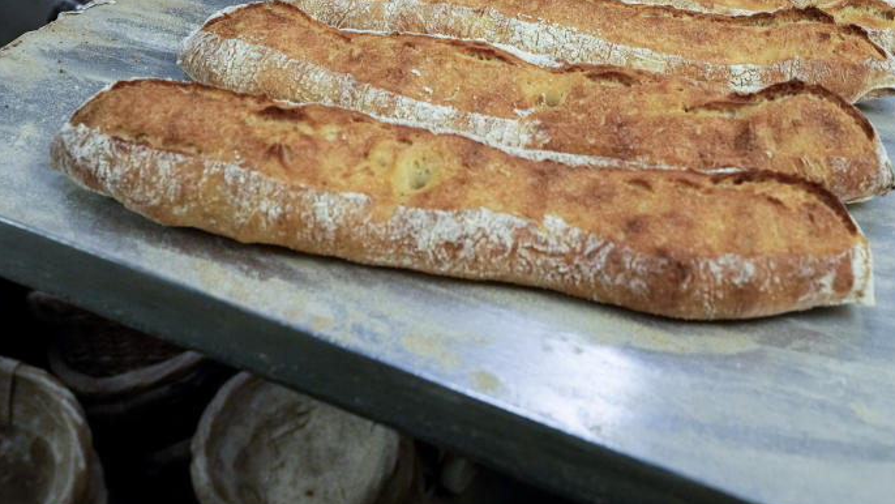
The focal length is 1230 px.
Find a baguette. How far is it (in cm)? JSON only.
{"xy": [462, 204], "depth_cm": 73.8}
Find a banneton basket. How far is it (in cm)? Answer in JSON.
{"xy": [121, 364], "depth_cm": 114.2}
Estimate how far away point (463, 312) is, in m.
0.72
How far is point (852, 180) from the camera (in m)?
0.79
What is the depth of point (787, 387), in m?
0.69
